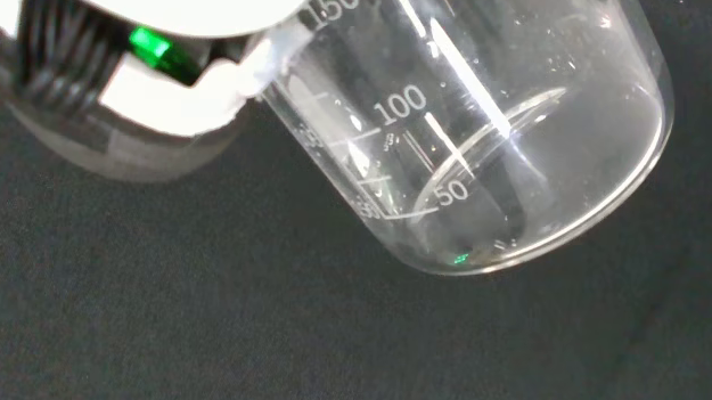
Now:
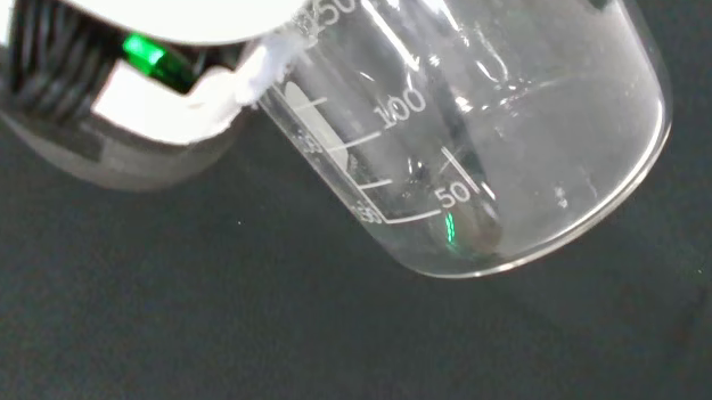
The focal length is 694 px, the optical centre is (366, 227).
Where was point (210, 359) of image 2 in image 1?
[247, 218]
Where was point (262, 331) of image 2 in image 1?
[297, 186]
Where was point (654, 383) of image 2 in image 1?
[693, 207]
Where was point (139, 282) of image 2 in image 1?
hidden
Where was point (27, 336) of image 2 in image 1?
[61, 208]
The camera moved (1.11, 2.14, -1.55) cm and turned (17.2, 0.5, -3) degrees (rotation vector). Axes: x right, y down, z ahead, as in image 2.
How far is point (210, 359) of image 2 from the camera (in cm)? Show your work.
Match in image 1: (247, 218)
Lens distortion: small
Corrected for the turn = (247, 218) rotated by (-17.2, -0.5, 3) degrees = (231, 425)
Shift in y = 425 − 359 = 66 px
Pixels from centre = 425 − 227 = 198 px
Depth = (focal length × move down − pixels from centre × move ahead) / shift = (694 × 2.14 − 198 × (-1.55)) / 66 = (1485.16 − (-306.9)) / 66 = 1792.06 / 66 = 27.2 cm
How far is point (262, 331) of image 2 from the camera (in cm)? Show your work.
Match in image 1: (297, 186)
Lens distortion: small
Corrected for the turn = (297, 186) rotated by (-17.2, -0.5, 3) degrees = (286, 394)
Shift in y = 394 − 331 = 63 px
Pixels from centre = 394 − 227 = 167 px
Depth = (focal length × move down − pixels from centre × move ahead) / shift = (694 × 2.14 − 167 × (-1.55)) / 63 = (1485.16 − (-258.85)) / 63 = 1744.01 / 63 = 27.7 cm
